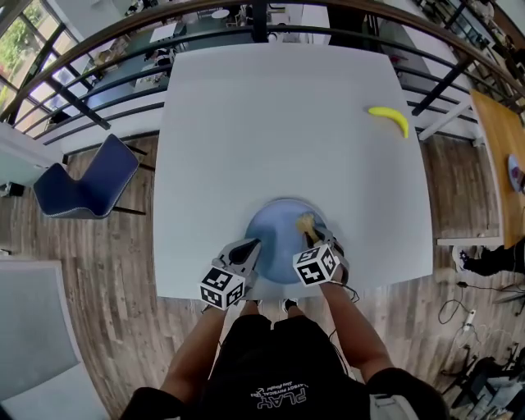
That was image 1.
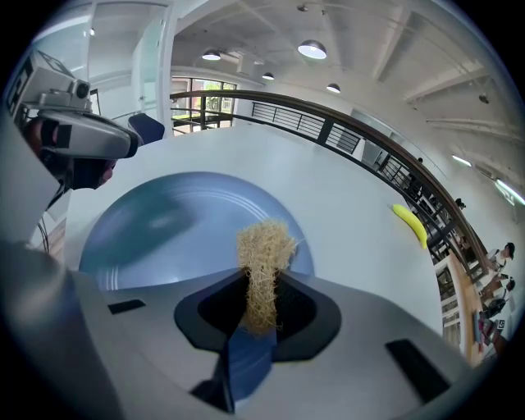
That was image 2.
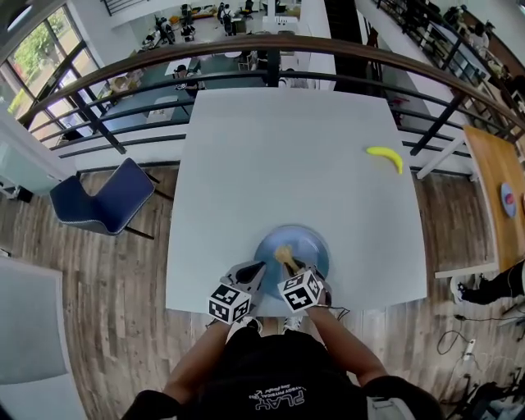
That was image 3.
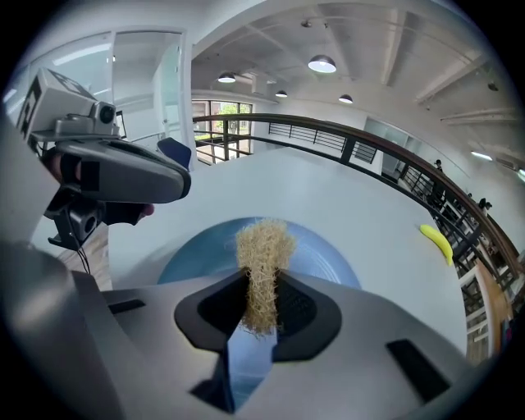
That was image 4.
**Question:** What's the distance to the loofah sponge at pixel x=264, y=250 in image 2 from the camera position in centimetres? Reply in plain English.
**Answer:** About 10.3 centimeters.

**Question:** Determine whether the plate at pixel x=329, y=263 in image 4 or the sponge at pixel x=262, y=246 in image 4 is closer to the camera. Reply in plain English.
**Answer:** The nearer one is the sponge.

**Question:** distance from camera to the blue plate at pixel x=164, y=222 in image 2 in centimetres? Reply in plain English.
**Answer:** 14.9 centimeters, roughly.

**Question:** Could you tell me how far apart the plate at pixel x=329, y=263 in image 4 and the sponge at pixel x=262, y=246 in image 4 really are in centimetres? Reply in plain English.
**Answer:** They're about 12.1 centimeters apart.

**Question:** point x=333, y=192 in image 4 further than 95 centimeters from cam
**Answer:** no

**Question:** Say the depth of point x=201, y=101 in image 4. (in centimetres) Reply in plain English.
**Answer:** It's about 388.0 centimeters away.

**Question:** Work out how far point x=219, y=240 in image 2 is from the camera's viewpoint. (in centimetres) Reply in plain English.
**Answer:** Point x=219, y=240 in image 2 sits about 15.6 centimeters away.

